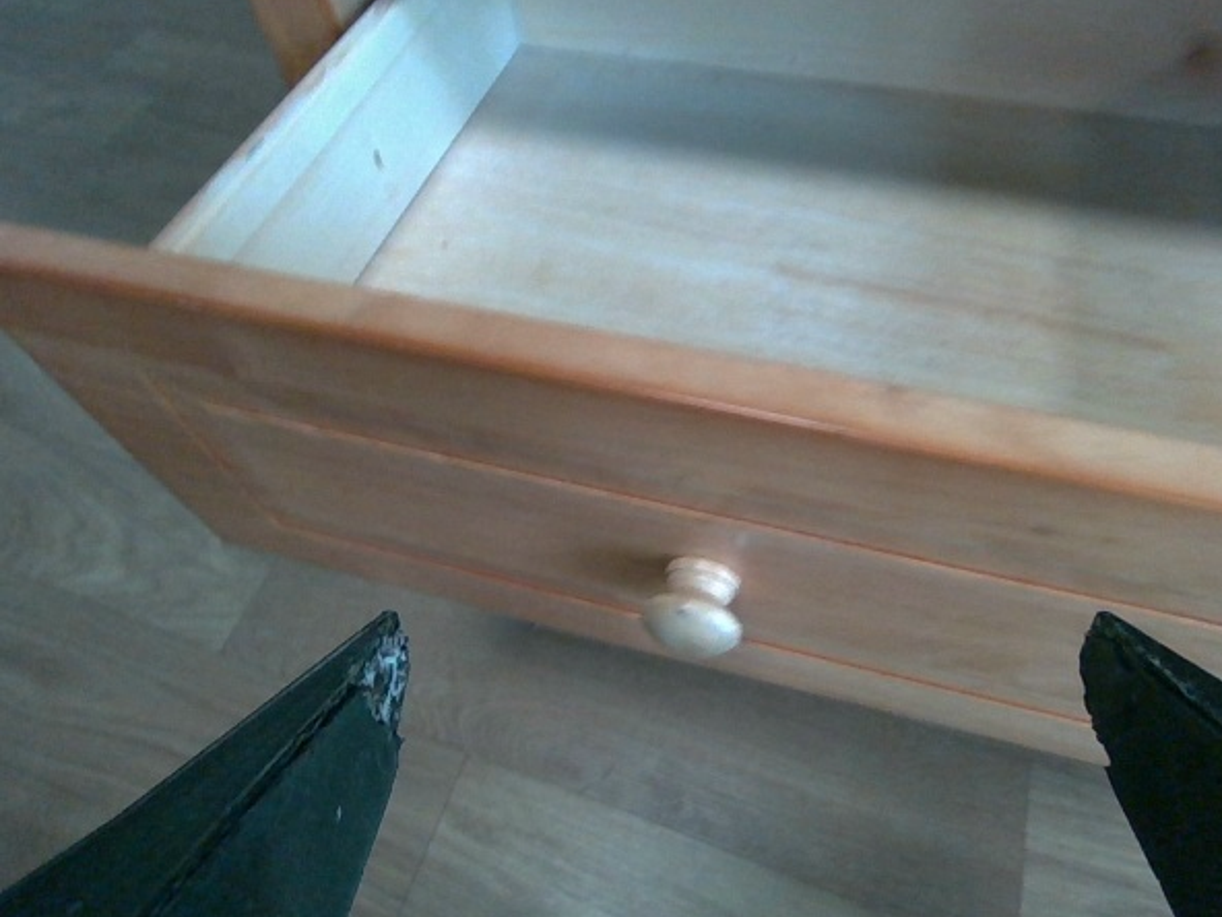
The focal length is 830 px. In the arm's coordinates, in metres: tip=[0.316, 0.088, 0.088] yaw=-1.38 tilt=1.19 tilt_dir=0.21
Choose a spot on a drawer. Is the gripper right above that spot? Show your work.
Drawer: at (878, 271)
Where the gripper would land: (723, 872)
Gap right in the image ≈ 0.067 m
Gap up in the image ≈ 0.207 m
Image right, in the arm's axes = (cos(yaw), sin(yaw)) = (cos(-1.38), sin(-1.38)) = (0.190, -0.982)
Image up, in the arm's axes = (-sin(yaw), cos(yaw)) = (0.982, 0.190)
Move = gap right * image right + gap up * image up = 0.067 * (0.190, -0.982) + 0.207 * (0.982, 0.190) = (0.216, -0.026) m
Target = tip + move = (0.316, 0.088) + (0.216, -0.026) = (0.532, 0.062) m
Length of the move = sqrt(0.216^2 + (-0.026)^2) = 0.218 m
Lined up (within 0.02 m)? 0.218 >= 0.02, so no
